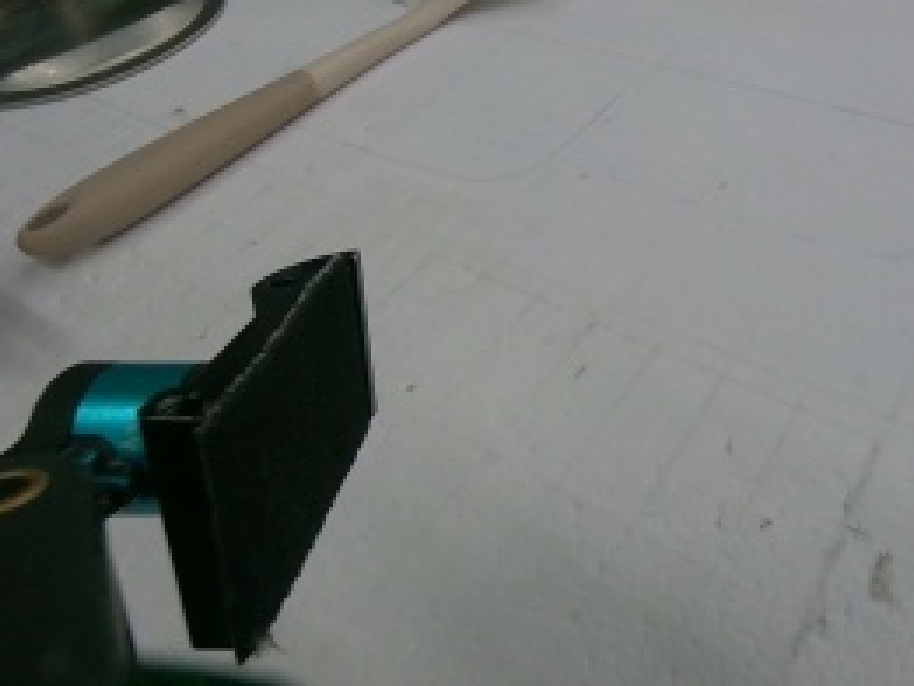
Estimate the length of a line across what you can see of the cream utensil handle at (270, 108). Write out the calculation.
Real size ≈ 19.9 cm
Endpoints: (21, 251), (450, 6)
Apparent size = √((450 - 21)² + (251 - 6)²) = 494 px
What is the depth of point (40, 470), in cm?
6.0
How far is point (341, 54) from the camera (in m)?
0.320
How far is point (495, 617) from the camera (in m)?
0.155
